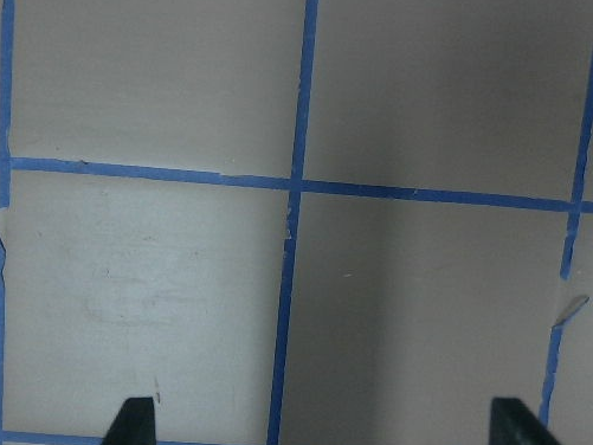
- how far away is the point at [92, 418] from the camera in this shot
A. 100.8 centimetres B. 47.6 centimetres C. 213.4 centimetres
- B
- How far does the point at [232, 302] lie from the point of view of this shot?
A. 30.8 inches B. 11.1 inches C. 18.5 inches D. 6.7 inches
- C
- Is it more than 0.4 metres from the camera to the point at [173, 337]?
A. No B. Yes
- B
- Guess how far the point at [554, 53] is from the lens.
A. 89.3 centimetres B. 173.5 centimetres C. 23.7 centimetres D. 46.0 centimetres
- D
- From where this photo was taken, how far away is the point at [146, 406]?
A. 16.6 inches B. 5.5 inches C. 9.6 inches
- B
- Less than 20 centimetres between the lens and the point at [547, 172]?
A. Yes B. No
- B
